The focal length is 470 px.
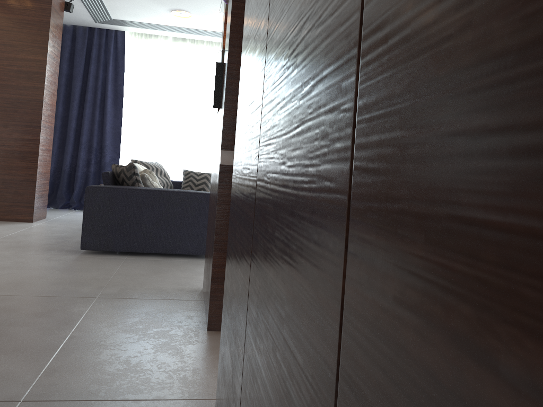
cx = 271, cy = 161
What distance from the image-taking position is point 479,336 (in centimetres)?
19

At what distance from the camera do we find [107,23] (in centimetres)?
627

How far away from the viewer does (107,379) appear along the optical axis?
145 cm

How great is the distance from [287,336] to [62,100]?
670 centimetres

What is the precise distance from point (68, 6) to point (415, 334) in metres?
6.04

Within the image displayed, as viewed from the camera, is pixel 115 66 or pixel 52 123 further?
pixel 115 66

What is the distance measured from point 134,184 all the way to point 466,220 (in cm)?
361

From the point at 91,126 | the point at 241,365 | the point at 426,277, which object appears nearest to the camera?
the point at 426,277

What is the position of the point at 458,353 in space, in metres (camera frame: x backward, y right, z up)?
(-0.20, 0.08, -0.08)

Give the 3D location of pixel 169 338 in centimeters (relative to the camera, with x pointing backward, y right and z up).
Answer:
(-185, -40, -70)

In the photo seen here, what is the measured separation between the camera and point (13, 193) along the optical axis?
15.9 feet

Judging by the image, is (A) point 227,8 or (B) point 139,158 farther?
(B) point 139,158

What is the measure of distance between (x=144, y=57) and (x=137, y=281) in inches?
187

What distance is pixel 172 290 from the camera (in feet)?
8.43

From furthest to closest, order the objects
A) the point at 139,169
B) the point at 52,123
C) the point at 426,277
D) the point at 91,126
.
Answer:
the point at 91,126
the point at 52,123
the point at 139,169
the point at 426,277

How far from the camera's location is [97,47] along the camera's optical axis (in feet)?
21.6

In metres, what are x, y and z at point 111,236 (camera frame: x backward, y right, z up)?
(-3.43, -1.17, -0.55)

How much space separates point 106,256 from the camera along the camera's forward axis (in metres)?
3.39

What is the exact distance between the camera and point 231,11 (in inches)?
78.7

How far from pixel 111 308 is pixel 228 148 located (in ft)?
3.10

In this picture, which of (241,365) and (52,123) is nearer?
(241,365)

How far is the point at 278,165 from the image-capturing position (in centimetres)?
64

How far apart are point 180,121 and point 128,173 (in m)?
3.25
